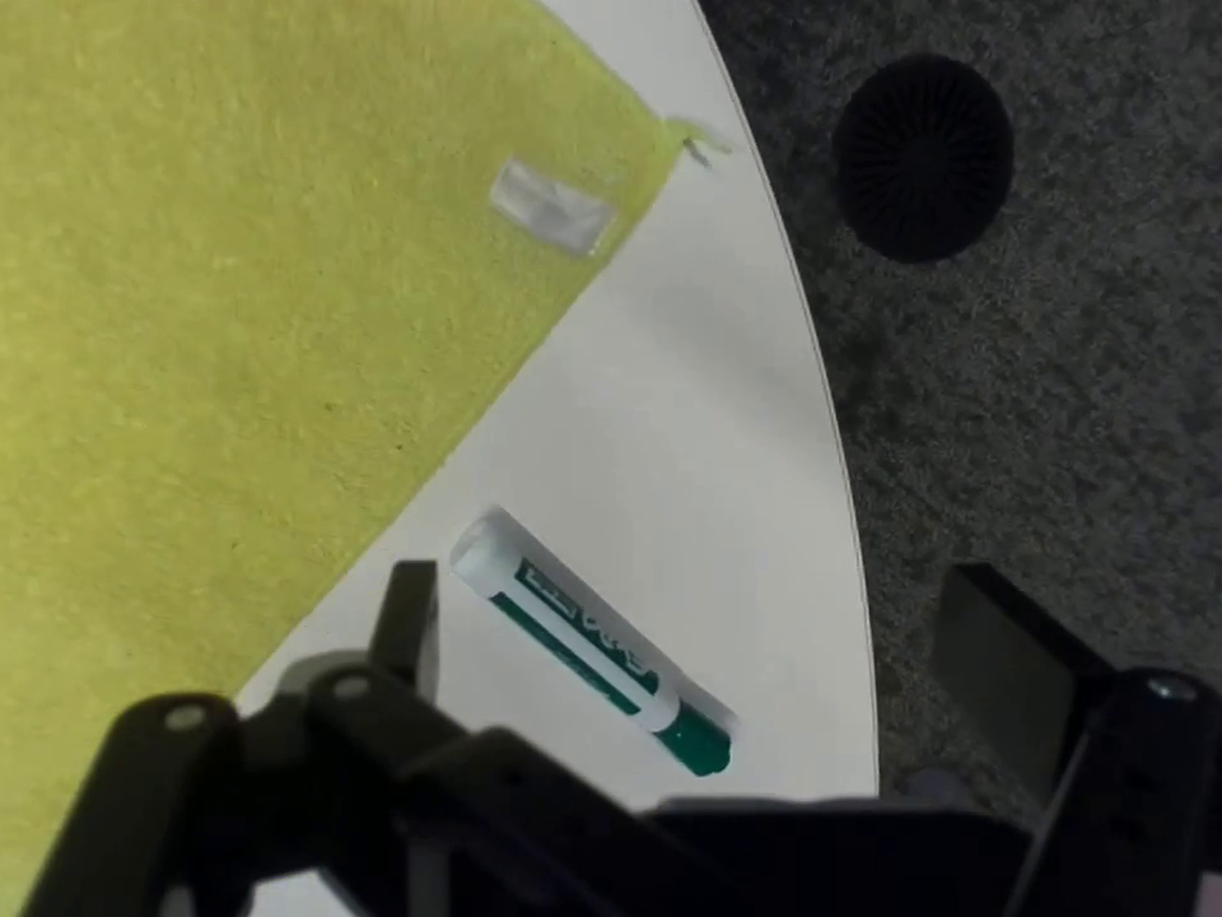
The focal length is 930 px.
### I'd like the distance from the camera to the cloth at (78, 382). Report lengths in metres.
0.281m

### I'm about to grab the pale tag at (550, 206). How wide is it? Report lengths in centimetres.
1.9cm

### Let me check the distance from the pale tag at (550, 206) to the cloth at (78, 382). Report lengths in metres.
0.152m

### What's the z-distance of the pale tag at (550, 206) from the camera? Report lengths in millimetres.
287mm

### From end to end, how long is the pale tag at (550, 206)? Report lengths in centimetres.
3.7cm

